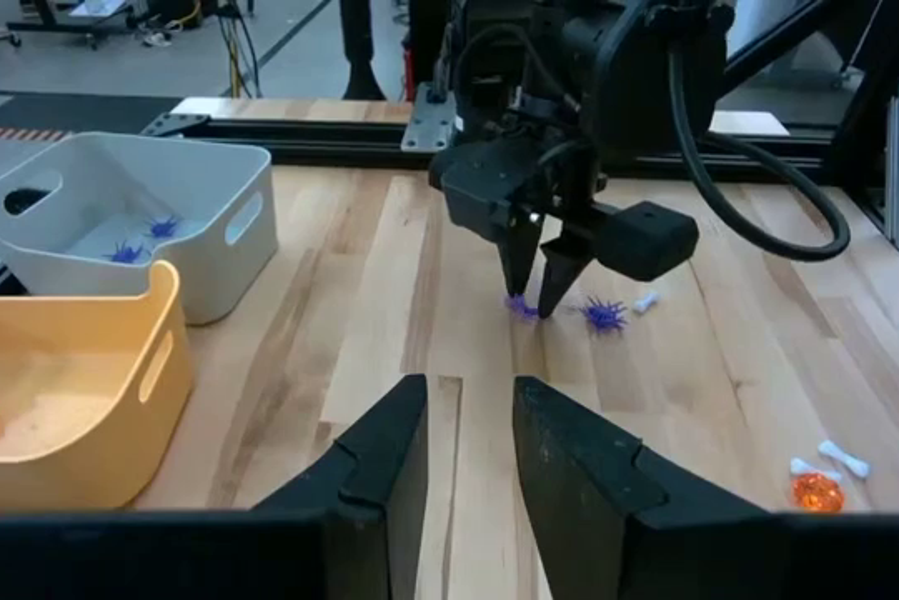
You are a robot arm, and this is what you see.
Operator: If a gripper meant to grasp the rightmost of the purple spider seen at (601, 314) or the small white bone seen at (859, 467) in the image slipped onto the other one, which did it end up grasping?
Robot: the purple spider
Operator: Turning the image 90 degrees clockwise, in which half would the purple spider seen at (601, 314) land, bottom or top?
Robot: bottom
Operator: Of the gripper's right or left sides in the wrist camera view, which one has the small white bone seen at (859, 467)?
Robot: right
